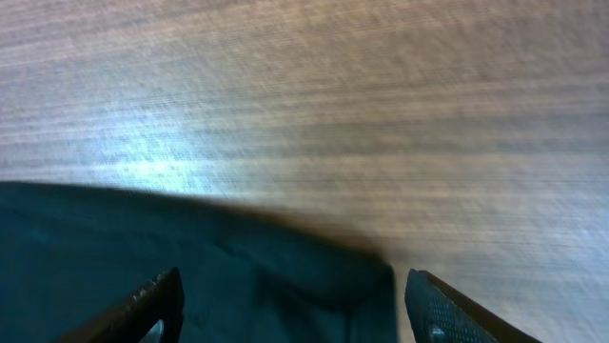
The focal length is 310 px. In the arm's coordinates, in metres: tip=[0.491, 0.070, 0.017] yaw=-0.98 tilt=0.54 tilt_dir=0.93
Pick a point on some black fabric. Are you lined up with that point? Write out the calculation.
Black fabric: pixel (280, 287)
Spot straight below the gripper: (313, 266)
Error right in the image: about -0.013 m
Error up in the image: about -0.008 m
Image right, in the arm's axes = (cos(yaw), sin(yaw)) = (cos(-0.98), sin(-0.98)) = (0.557, -0.830)
Image up, in the arm's axes = (-sin(yaw), cos(yaw)) = (0.830, 0.557)
Move = error right * image right + error up * image up = -0.013 * (0.557, -0.830) + (-0.008) * (0.830, 0.557) = (-0.014, 0.006) m
Goal = tip + move = (0.491, 0.070) + (-0.014, 0.006) = (0.477, 0.076) m
Length of the move = sqrt((-0.014)^2 + 0.006^2) = 0.015 m
Lined up (within 0.02 m)? 0.015 < 0.02, so yes
